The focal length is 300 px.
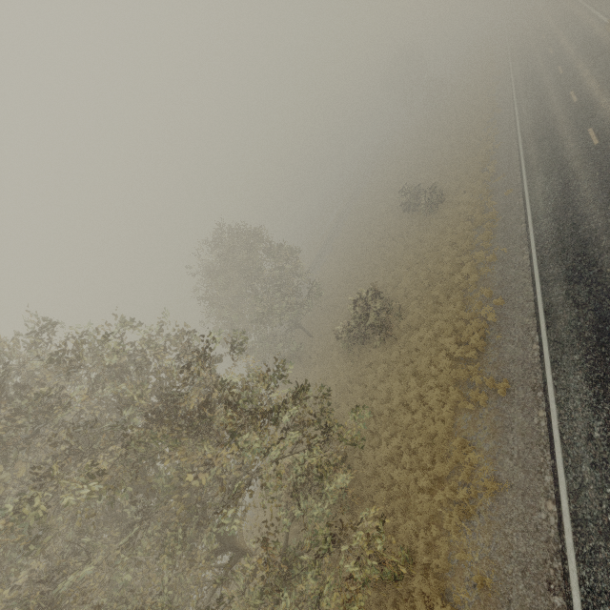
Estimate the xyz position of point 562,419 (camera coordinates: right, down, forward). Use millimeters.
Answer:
(8486, 3780, 10039)

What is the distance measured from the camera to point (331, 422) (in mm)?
11047

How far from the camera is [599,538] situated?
778 centimetres

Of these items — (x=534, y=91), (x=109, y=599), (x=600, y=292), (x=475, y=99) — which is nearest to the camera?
(x=109, y=599)

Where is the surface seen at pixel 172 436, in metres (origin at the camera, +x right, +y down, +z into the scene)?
(-3.71, 3.68, 8.57)

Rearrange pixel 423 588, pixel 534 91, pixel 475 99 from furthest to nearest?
pixel 475 99 > pixel 534 91 > pixel 423 588

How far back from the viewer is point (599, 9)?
94.9ft

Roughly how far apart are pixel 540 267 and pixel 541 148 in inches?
475

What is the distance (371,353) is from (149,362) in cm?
1489

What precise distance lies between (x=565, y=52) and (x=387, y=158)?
3409 cm

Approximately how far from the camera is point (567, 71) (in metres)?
25.1

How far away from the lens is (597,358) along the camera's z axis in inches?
407

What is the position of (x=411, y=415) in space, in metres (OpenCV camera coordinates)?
(5.20, 5.38, 14.91)

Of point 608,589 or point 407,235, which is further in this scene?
point 407,235

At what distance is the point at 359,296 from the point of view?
66.0 ft

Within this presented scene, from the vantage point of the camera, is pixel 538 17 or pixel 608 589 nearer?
pixel 608 589

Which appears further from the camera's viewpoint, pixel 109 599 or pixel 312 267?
pixel 312 267

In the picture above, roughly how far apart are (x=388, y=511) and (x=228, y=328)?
824 inches

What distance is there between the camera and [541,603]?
7965 millimetres

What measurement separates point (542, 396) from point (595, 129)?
17430mm
